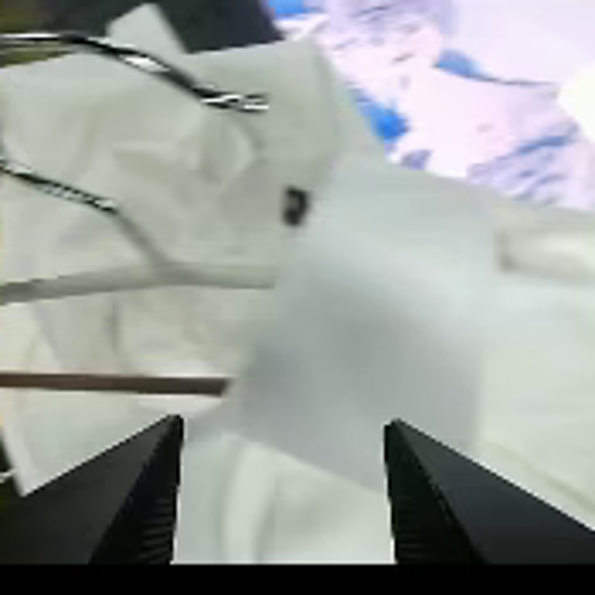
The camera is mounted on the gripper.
depth to the spot at pixel (161, 277)	54.7 centimetres
camera depth of the spot at pixel (76, 365)	51.9 centimetres
the spot at pixel (76, 399) z distance from camera	51.5 centimetres
